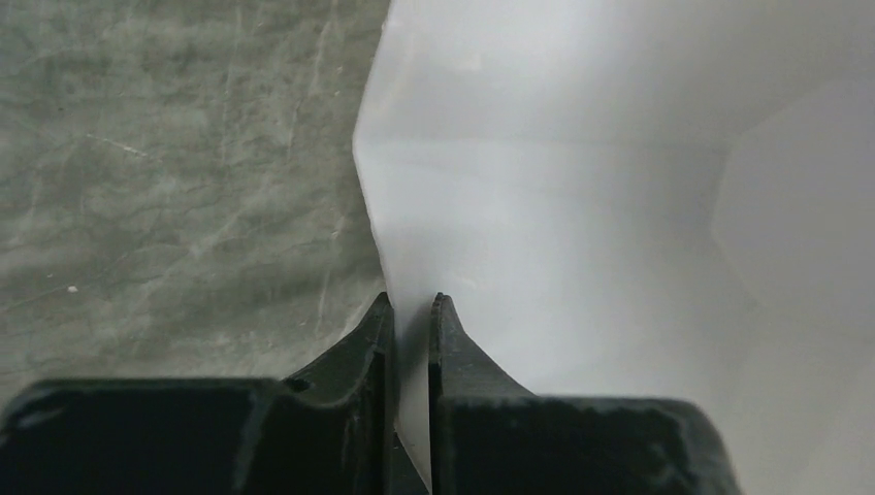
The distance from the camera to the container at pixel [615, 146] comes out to 21.9 cm.
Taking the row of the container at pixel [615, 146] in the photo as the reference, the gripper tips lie below it.
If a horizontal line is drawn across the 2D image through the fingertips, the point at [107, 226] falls above it.
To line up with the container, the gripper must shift right.
